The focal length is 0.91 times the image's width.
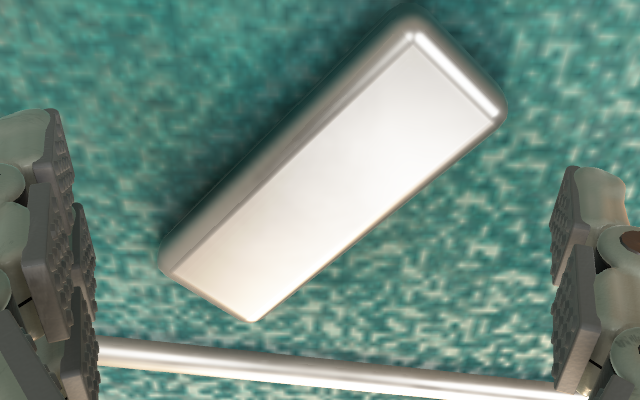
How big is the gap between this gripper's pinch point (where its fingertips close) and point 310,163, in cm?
3.9

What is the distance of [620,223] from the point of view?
0.404ft

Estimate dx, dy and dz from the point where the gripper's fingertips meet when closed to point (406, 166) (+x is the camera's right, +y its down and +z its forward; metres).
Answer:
(0.027, -0.009, 0.038)

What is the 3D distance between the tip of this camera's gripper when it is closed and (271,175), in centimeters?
4.3

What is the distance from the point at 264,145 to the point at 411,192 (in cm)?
5.0

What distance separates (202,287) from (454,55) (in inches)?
4.68

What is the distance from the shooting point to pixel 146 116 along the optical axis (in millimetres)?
189

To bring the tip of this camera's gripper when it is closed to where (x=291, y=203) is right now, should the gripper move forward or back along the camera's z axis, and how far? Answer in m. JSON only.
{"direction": "forward", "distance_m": 0.046}

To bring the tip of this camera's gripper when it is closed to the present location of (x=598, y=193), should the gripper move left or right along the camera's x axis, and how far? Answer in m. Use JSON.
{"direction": "right", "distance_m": 0.062}

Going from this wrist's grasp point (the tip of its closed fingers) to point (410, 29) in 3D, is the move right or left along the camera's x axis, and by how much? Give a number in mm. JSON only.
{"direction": "right", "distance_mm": 25}

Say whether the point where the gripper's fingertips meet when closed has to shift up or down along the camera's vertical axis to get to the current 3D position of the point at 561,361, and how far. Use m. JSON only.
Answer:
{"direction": "down", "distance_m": 0.031}

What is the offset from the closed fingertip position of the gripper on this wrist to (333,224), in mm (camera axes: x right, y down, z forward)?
(5, 10, 51)

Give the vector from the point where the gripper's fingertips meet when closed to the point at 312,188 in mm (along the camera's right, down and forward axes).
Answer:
(-2, -2, 43)

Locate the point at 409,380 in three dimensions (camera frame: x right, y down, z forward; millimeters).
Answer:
(40, 80, 259)

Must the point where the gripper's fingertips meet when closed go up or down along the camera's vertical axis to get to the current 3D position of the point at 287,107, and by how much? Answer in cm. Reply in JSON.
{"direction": "up", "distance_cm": 2.8}

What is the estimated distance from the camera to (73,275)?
12.8cm

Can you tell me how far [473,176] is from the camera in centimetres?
20.3

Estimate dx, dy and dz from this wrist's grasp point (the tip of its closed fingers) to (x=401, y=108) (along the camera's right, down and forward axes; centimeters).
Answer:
(2.4, -2.5, 2.7)

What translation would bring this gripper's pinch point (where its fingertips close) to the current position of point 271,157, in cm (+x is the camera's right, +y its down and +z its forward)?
(-1.5, -1.2, 3.8)

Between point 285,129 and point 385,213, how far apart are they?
0.145 feet
